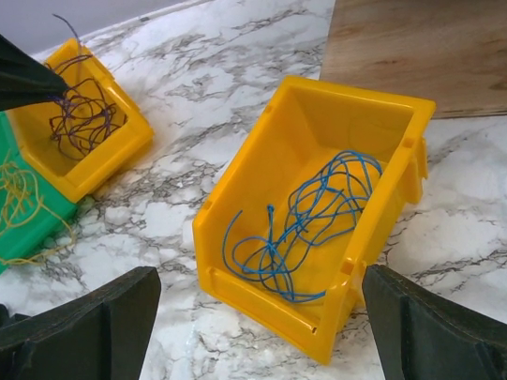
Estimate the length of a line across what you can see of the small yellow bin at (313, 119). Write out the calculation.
Physical size ≈ 18.0 cm
Edges: (248, 314), (372, 92)
Size in pixels = √((372 - 248)² + (314 - 92)²) = 254 px
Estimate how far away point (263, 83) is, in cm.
41.2
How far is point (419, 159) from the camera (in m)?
0.241
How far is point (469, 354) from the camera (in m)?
0.070
